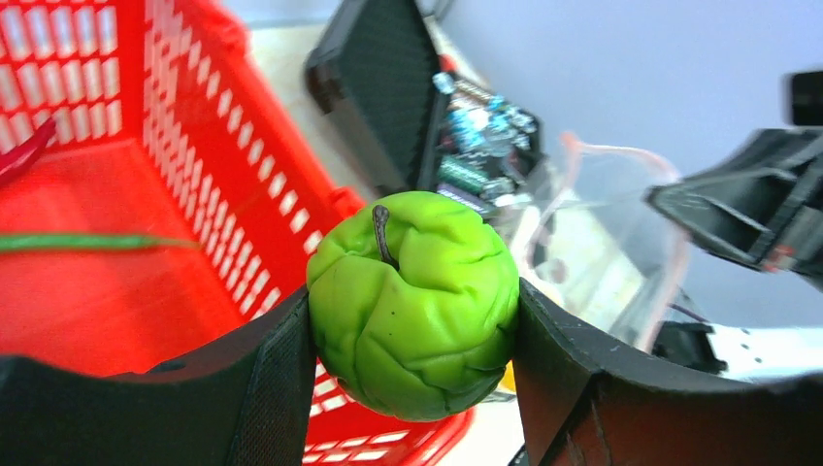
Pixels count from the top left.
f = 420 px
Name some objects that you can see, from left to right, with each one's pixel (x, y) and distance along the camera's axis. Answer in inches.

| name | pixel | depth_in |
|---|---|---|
| red chili pepper | [19, 159] | 15.2 |
| green chili pepper | [56, 241] | 14.9 |
| red plastic basket | [166, 126] | 15.7 |
| black plastic case | [372, 70] | 20.7 |

